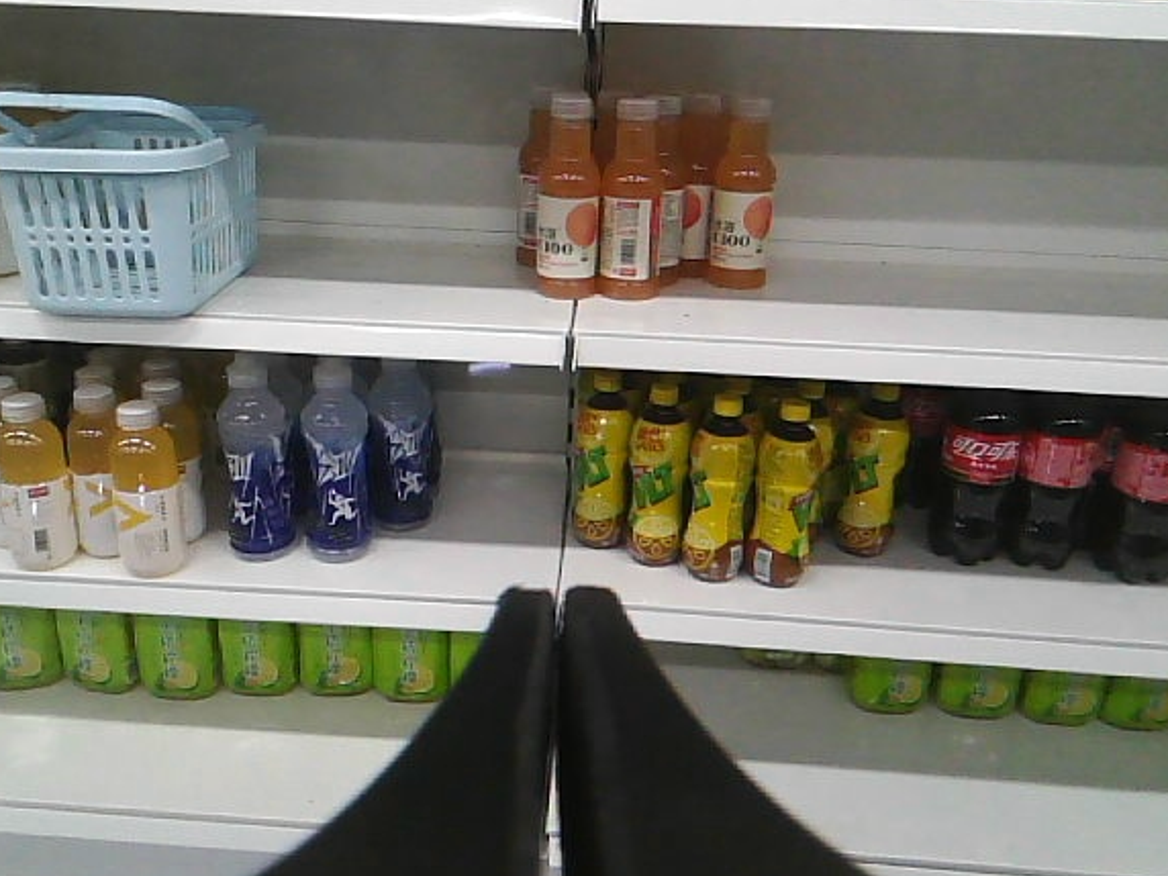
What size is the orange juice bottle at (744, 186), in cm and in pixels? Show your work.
Actual size ≈ 18.6 cm
Opposite edges: (736, 288), (751, 99)
Size in the image = √((751 - 736)² + (288 - 99)²) = 190 px
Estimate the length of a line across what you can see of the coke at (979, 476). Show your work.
Actual size ≈ 6.9 cm
Opposite edges: (944, 470), (1012, 482)
Size in the image = √((1012 - 944)² + (482 - 470)²) = 69 px
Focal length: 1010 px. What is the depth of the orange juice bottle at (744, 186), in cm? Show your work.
Depth = focal length × actual size / size in the image = 1010 × 18.6 / 190 = 98.9 cm
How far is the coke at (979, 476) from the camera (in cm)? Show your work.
Depth = focal length × actual size / size in the image = 1010 × 6.9 / 69 = 101.0 cm
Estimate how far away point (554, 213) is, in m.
0.963
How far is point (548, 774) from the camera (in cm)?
8.8
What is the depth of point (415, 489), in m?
1.127
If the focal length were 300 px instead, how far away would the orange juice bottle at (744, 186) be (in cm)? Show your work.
Depth = focal length × actual size / size in the image = 300 × 18.6 / 190 = 29.4 cm
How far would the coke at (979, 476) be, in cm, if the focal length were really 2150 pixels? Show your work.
Depth = focal length × actual size / size in the image = 2150 × 6.9 / 69 = 215.0 cm
